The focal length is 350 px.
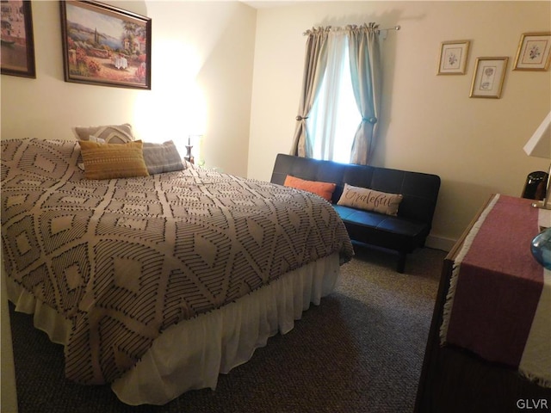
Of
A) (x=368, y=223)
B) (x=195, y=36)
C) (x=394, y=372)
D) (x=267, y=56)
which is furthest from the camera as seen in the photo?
(x=267, y=56)

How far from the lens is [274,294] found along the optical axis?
1.99 meters

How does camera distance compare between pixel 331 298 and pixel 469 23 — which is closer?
pixel 331 298

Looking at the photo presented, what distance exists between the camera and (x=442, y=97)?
3463 mm

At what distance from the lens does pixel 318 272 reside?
231cm

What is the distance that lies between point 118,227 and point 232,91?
3287 mm

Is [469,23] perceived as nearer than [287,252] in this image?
No

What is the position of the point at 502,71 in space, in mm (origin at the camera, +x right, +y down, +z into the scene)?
(2037, -1210, 3166)

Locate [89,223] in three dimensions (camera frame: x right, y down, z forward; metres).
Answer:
(-0.80, 0.07, 1.53)

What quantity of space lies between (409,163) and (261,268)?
2586mm

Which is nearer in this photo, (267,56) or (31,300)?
(31,300)

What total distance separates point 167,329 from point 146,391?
25cm

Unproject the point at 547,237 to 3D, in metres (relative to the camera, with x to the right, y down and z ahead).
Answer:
(0.87, 0.10, 1.13)

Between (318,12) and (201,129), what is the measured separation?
1.86 metres

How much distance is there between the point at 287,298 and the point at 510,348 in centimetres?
118

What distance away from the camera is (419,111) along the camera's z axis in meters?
3.59

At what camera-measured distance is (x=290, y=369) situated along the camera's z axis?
1.79m

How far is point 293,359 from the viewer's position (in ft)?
6.12

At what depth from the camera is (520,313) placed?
1.07 metres

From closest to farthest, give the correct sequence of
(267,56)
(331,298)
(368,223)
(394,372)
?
(394,372) → (331,298) → (368,223) → (267,56)

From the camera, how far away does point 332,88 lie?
3.99 metres

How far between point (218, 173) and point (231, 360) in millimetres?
1640

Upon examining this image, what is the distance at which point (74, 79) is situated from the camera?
9.23 ft
